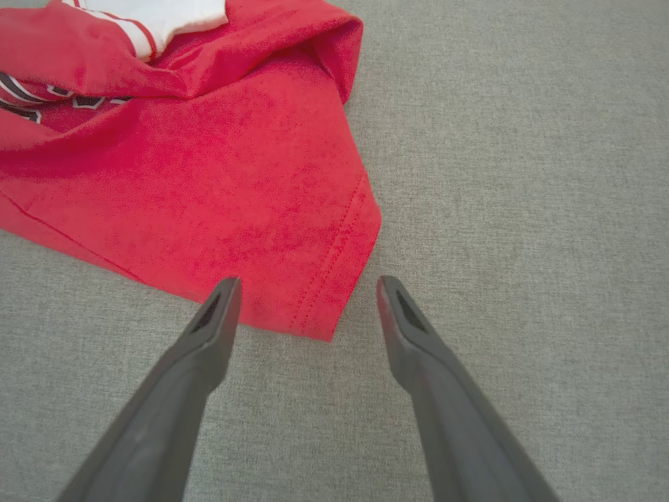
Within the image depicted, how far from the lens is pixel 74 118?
18.4cm

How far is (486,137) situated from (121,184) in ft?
0.641

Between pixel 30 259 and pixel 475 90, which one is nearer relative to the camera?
pixel 30 259

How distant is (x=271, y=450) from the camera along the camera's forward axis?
146mm

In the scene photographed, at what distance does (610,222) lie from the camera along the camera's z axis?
176 mm

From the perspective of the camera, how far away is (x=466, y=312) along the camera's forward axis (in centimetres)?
16.0

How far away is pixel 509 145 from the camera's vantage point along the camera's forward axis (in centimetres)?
19.1

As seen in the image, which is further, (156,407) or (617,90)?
(617,90)

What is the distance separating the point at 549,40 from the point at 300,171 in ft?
0.683

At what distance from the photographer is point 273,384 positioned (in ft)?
0.498

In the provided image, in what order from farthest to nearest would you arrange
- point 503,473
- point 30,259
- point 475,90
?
point 475,90 → point 30,259 → point 503,473

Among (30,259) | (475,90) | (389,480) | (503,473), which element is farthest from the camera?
(475,90)

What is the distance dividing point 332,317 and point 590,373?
0.120 metres

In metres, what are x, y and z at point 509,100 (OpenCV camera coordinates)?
(0.103, -0.090, 0.204)

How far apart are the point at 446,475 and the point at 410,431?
0.093 m

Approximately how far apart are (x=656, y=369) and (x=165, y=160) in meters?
0.250

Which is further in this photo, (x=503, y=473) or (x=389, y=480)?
(x=389, y=480)

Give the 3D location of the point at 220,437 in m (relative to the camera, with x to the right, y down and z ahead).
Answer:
(-0.050, 0.082, 0.147)

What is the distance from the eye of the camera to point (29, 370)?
0.497ft

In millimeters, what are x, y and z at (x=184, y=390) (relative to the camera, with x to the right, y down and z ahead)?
(-30, 28, 67)

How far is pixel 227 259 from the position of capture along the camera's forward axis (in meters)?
0.151

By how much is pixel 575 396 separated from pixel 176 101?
0.230 metres

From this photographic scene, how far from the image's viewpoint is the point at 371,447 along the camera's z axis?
0.481 ft
